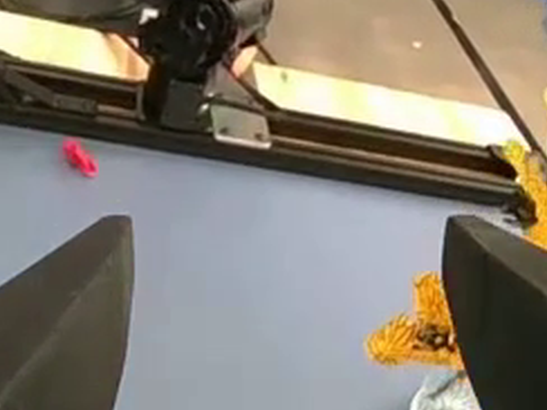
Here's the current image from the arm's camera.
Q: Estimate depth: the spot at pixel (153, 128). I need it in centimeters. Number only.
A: 60.4
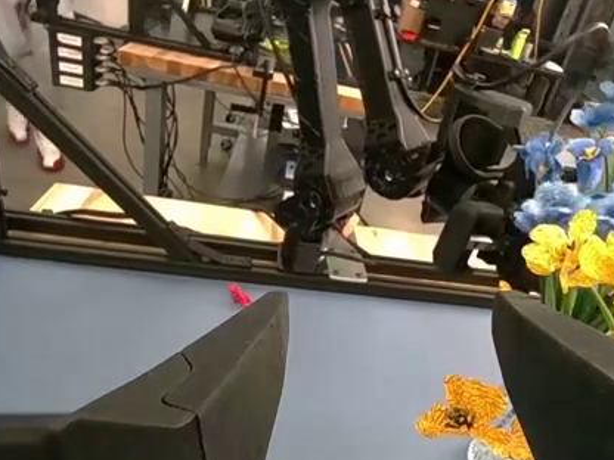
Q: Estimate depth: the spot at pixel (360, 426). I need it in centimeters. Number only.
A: 44.7
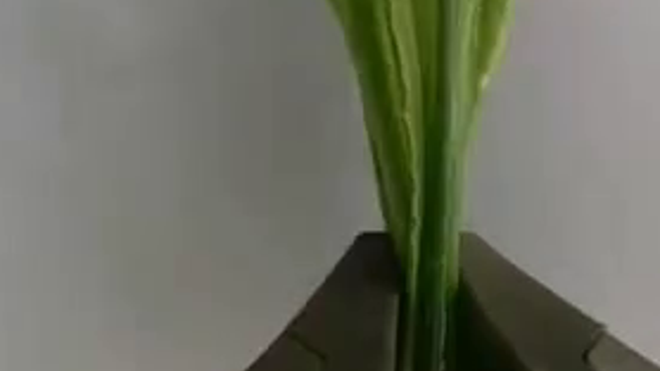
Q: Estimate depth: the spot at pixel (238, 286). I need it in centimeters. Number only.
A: 12.7
